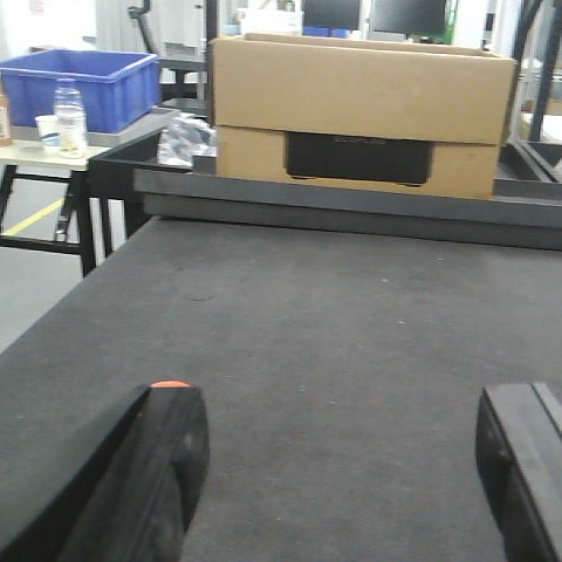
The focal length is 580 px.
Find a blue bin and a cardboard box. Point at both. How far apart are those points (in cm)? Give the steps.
Blue bin: pixel (117, 82), depth: about 153.2 cm
Cardboard box: pixel (416, 108), depth: about 89.7 cm
Offset across the image: about 74.0 cm
Depth offset = 153.2 - 89.7 = 63.5 cm
Total distance = sqrt(offset across the image^2 + depth offset^2) = sqrt(74.0^2 + 63.5^2) = 97.5 cm
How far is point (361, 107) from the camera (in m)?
0.897
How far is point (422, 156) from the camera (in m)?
0.934
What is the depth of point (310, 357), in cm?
62.2
